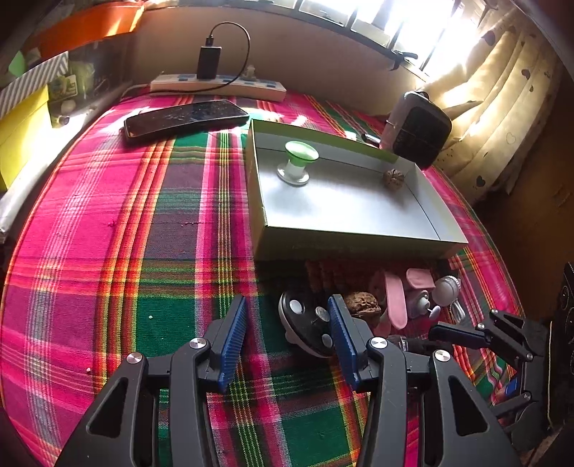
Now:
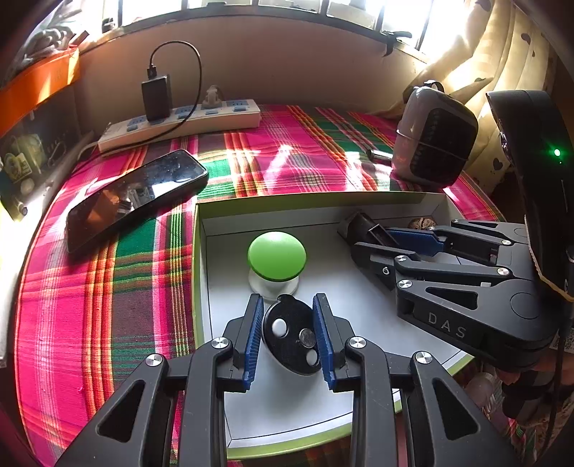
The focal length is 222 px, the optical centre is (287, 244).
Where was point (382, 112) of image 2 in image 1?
[380, 115]
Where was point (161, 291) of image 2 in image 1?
[212, 167]
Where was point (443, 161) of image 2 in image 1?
[419, 147]
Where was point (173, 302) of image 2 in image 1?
[220, 173]
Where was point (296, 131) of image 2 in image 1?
[310, 111]
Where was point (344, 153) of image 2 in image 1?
[344, 132]
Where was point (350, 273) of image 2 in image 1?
[342, 186]
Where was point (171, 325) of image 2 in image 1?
[217, 184]
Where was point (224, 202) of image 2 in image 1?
[270, 122]
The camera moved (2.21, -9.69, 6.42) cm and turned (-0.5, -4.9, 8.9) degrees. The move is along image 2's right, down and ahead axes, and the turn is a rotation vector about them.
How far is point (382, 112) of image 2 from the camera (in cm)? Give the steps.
In image 1: (380, 115)
Lens distortion: too large to triangulate
Depth by eye ≈ 44.0 cm
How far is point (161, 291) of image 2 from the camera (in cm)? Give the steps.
In image 1: (212, 167)
Lens distortion: too large to triangulate
Depth by eye ≈ 13.3 cm
